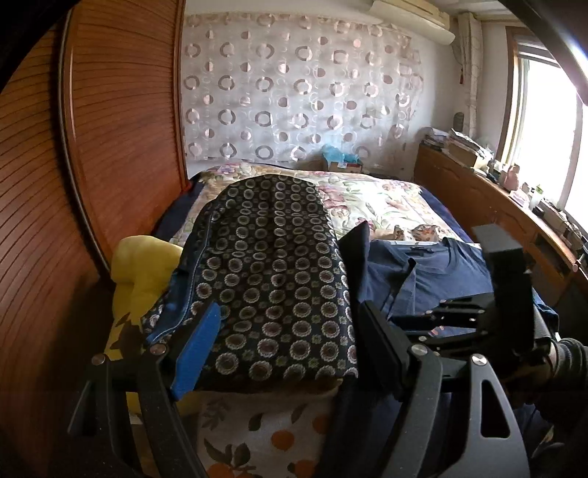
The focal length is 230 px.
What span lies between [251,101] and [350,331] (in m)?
1.931

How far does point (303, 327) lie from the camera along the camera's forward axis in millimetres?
167

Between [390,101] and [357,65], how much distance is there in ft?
1.469

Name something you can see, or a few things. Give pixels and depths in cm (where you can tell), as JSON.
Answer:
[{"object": "tall bright window", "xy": [543, 136]}, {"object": "ribbed brown wooden wardrobe door", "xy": [110, 147], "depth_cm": 44.6}]

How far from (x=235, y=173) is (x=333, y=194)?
541mm

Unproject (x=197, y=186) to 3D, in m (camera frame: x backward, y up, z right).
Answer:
(-1.065, 0.313, -0.464)

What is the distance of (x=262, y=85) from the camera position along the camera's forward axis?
4.913 feet

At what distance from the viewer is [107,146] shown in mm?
429

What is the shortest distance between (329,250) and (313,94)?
186.2 cm

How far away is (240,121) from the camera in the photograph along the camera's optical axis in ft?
5.520

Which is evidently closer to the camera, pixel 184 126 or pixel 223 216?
pixel 223 216

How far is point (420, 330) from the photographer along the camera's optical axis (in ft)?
0.652

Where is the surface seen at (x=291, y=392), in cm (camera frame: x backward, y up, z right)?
(-17.2, -12.7, 0.2)

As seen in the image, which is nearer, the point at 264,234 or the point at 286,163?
the point at 264,234

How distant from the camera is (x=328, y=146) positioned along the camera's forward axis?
1870 millimetres

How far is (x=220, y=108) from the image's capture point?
158.9 centimetres

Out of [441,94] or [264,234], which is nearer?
[264,234]

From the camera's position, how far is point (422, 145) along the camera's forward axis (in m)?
1.813
